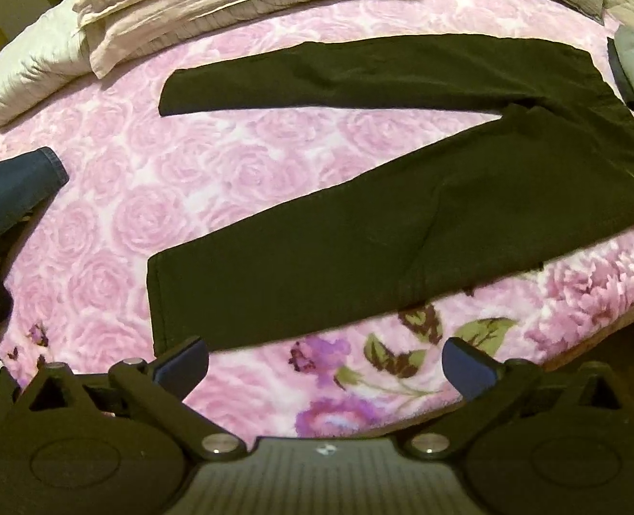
- pink rose blanket pixel: 168,199
- distance from camera to the point at 336,209 (millimeters): 448
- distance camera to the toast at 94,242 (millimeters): not visible
